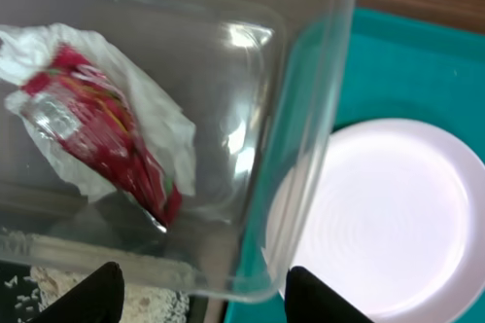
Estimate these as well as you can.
forward gap from the jaw tips along the gripper's axis to the white plate at x=402, y=237: 145 millimeters
the white plate at x=402, y=237 side relative to gripper (left/right): Right
